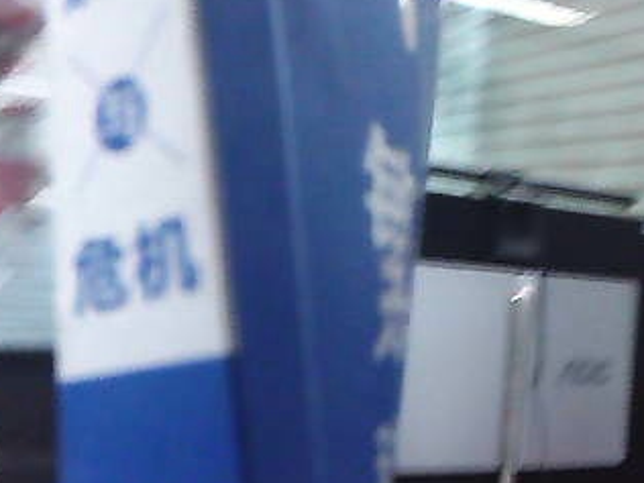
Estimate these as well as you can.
[request] Does the camera see the point at <600, 316> at a greater distance than the blue book at <227, 302>? (yes/no)
[reply] Yes
[request] For this image, is the point at <577, 123> less than 100 centimetres away from the camera? (yes/no)
[reply] No
[request] Let me know the depth of the point at <182, 325>. Write numbers in words.
[reply] Six centimetres
[request] please estimate depth for the point at <484, 225>
Write numbers in words.
[reply] One hundred eight centimetres
[request] Given the point at <524, 72> and the point at <310, 255>, return the one farther from the camera.
[reply] The point at <524, 72>
